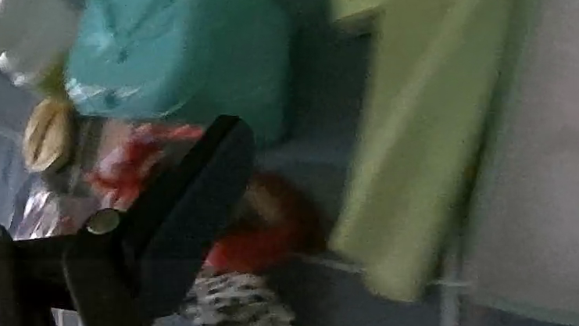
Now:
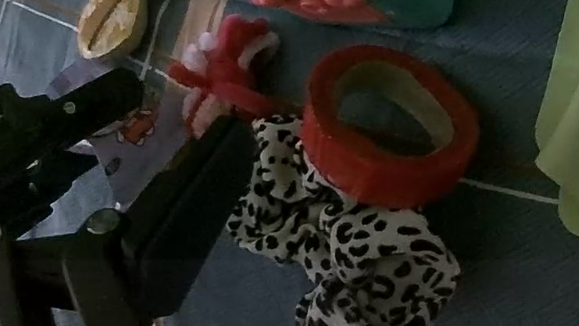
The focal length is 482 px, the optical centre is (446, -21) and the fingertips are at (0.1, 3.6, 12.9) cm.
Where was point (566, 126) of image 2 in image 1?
[350, 220]
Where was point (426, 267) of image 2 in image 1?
[270, 315]
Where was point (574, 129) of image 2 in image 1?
[356, 220]
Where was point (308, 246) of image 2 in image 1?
[192, 302]
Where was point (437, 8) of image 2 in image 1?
[267, 132]
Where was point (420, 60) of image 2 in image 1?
[263, 168]
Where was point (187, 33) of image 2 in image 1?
[103, 150]
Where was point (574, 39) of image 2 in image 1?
[361, 154]
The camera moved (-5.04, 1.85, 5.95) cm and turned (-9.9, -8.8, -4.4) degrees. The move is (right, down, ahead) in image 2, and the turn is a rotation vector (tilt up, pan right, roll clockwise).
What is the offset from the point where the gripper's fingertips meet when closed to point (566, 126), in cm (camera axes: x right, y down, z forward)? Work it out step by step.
In image 1: (350, 220)
Lens distortion: too large to triangulate
Depth ~ 13.0 cm
Right of the camera ~ 3.4 cm
Down from the camera ~ 4.2 cm
Offset = (right, down, depth) - fingertips = (3.4, 4.2, 13.0) - (0.1, 3.6, 12.9) = (3.3, 0.6, 0.1) cm
Between the fingers? maybe
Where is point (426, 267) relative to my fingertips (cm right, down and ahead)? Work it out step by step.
In image 1: (270, 315)
Lens distortion: too large to triangulate
Depth ~ 12.5 cm
Right of the camera ~ -0.6 cm
Down from the camera ~ 8.6 cm
Offset = (right, down, depth) - fingertips = (-0.6, 8.6, 12.5) - (0.1, 3.6, 12.9) = (-0.7, 5.0, -0.4) cm
Between the fingers? no
